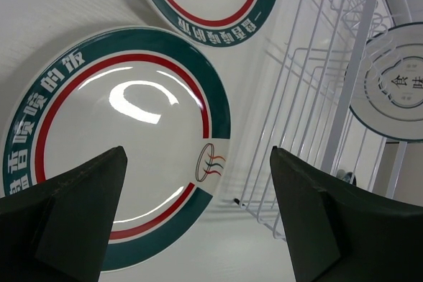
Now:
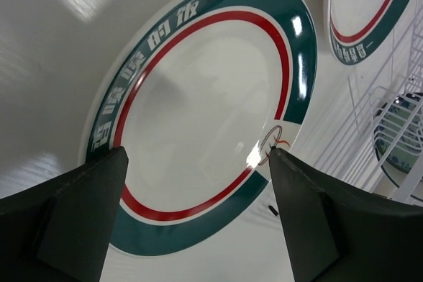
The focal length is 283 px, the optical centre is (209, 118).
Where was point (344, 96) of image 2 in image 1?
[271, 69]
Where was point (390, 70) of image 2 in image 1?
[326, 22]
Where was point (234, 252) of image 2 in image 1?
[214, 254]
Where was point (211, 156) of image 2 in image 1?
hidden
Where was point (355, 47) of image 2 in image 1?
[239, 24]
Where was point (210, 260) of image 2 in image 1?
[183, 269]
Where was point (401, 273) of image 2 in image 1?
on the gripper
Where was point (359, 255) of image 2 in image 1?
on the gripper
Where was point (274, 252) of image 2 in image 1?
[275, 238]
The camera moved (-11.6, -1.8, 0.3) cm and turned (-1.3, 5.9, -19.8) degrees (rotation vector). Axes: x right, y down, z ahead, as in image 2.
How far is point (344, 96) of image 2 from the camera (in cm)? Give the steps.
Match in image 1: (271, 69)
Lens distortion: small
Corrected for the turn = (271, 69) rotated by (1.3, -5.9, 19.8) degrees = (255, 82)
Parallax in x = 255 - 344 = -89 px
Pixels from centre = 255 - 209 = 46 px
Depth = (focal length × move right - pixels from centre × move ahead) / parallax = (283 × (-11.6) - 46 × 0.3) / (-89) = (-3282.8 - 13.8) / (-89) = -3296.6 / (-89) = 37.0 cm
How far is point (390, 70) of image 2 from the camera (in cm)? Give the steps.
Match in image 1: (326, 22)
Lens distortion: small
Corrected for the turn = (326, 22) rotated by (1.3, -5.9, 19.8) degrees = (320, 58)
Parallax in x = 320 - 390 = -70 px
Pixels from centre = 320 - 209 = 111 px
Depth = (focal length × move right - pixels from centre × move ahead) / parallax = (283 × (-11.6) - 111 × 0.3) / (-70) = (-3282.8 - 33.3) / (-70) = -3316.1 / (-70) = 47.4 cm
